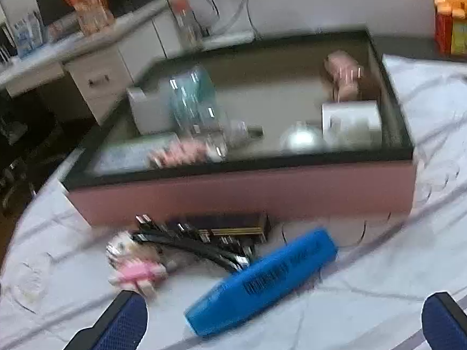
What is the distance between the camera and the black toothed hair clip? Report lengths in cm. A rough figure will do. Maybe 21 cm.
How long is the blue case in reality? Report lengths in cm. A rough figure will do. Around 10 cm, longest side.
Checking: how far is the blue case from my camera right now? Report lengths in cm. A rough figure will do. The blue case sits about 19 cm away.
